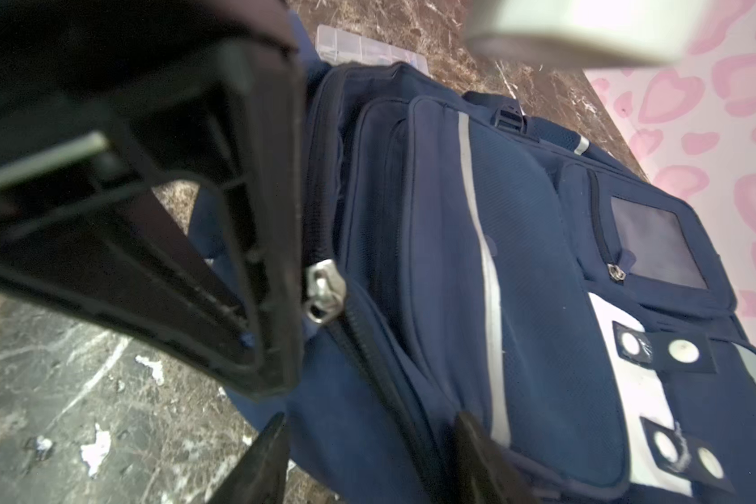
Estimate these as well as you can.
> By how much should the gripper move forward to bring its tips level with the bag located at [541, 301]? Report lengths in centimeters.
Around 7.1cm forward.
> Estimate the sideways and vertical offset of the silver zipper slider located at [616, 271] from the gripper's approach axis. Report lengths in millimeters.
Go 193mm right and 41mm down.
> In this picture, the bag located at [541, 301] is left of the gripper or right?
Going by the photo, right.
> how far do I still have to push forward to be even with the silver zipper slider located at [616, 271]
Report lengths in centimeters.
About 13.3cm, forward only.
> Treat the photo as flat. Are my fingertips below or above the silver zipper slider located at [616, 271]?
In the photo, the fingertips are below the silver zipper slider located at [616, 271].
